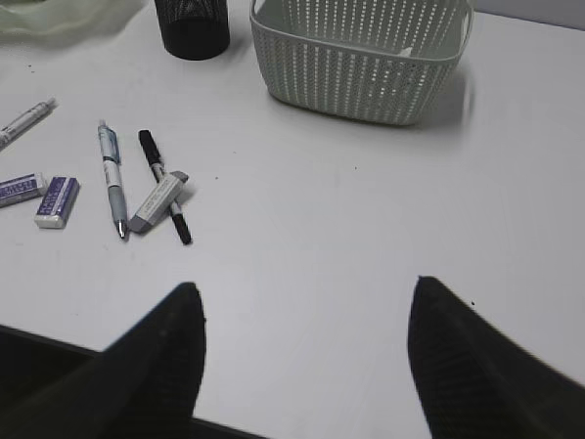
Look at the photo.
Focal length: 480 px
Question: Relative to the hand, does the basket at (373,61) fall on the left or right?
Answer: Right

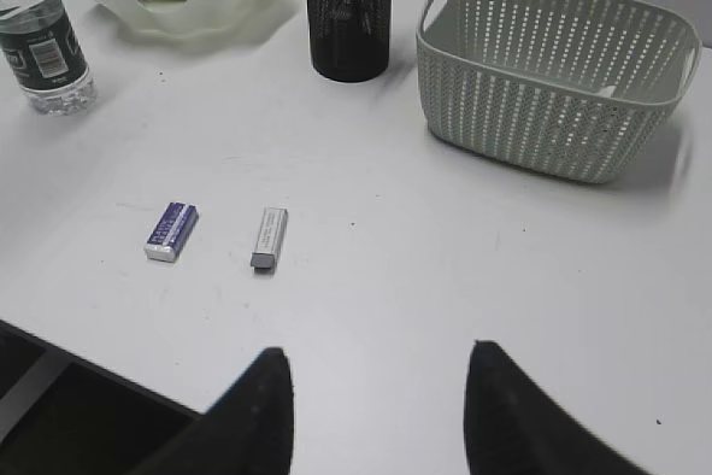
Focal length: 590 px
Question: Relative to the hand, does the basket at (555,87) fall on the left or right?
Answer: Right

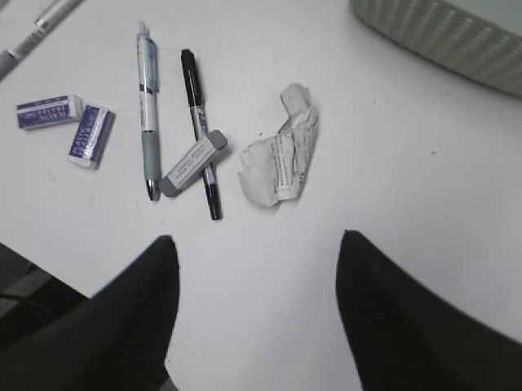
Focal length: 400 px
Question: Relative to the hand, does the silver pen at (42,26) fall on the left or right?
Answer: Left

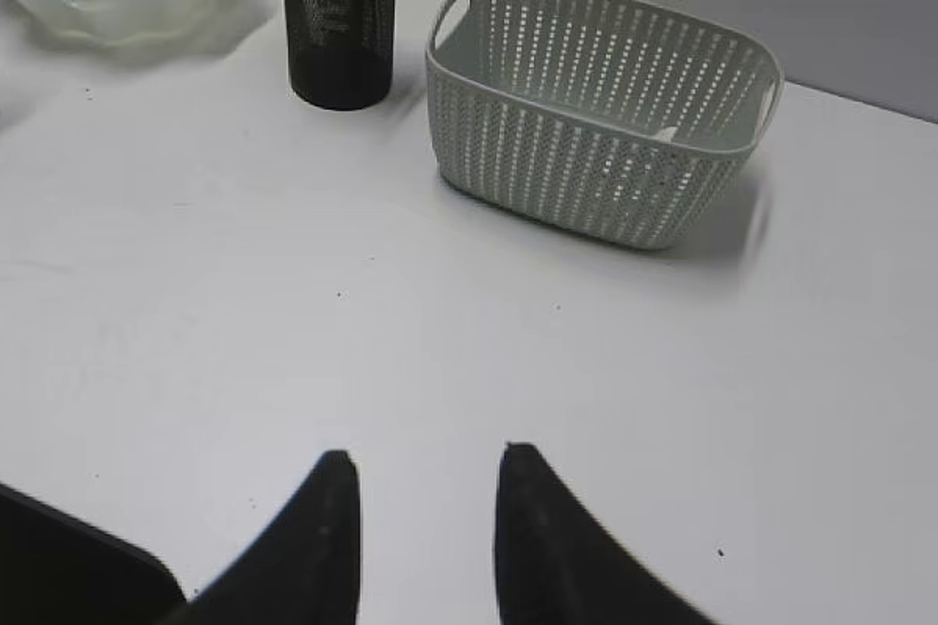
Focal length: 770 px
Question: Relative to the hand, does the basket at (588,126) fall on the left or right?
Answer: Right

